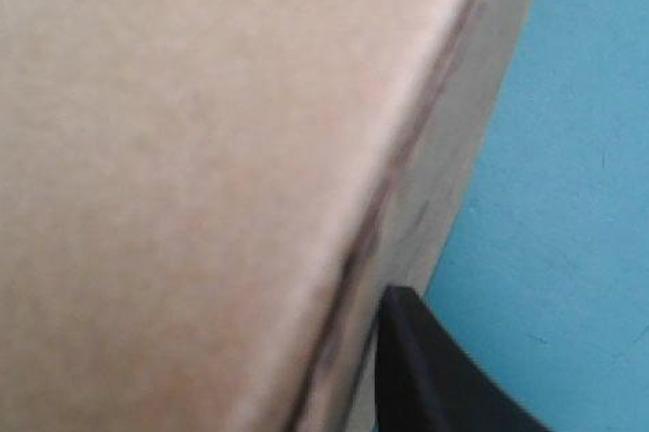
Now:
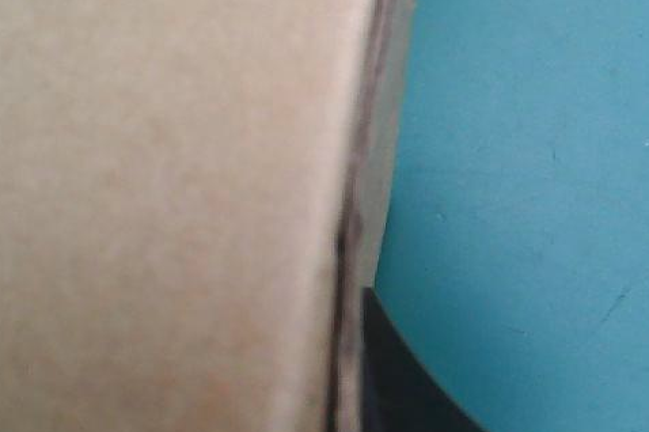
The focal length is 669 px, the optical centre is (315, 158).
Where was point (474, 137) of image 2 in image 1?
[521, 135]
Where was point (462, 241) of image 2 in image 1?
[495, 240]
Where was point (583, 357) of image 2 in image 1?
[608, 378]
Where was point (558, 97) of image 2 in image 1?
[616, 104]
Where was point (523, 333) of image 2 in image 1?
[548, 344]
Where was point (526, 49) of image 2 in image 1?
[587, 50]
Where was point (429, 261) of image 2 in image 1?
[458, 257]
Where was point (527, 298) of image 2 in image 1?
[557, 308]
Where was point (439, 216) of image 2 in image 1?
[474, 212]
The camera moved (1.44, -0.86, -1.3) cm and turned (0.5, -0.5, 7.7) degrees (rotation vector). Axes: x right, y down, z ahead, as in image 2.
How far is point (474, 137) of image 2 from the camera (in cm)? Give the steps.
In image 1: (521, 135)
Lens distortion: small
With the camera's turn undone = (521, 135) rotated by (-0.5, 0.5, -7.7) degrees = (523, 113)
Shift in x = 523 - 474 = 49 px
Pixels from centre = 523 - 315 = 208 px
Depth = (focal length × move right - pixels from centre × move ahead) / shift = (669 × 1.44 - 208 × (-1.3)) / 49 = (963.36 - (-270.4)) / 49 = 1233.76 / 49 = 25.2 cm
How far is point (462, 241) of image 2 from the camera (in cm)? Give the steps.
In image 1: (495, 240)
Lens distortion: small
With the camera's turn undone = (495, 240) rotated by (-0.5, 0.5, -7.7) degrees = (511, 221)
Shift in x = 511 - 462 = 49 px
Pixels from centre = 511 - 315 = 196 px
Depth = (focal length × move right - pixels from centre × move ahead) / shift = (669 × 1.44 - 196 × (-1.3)) / 49 = (963.36 - (-254.8)) / 49 = 1218.16 / 49 = 24.9 cm
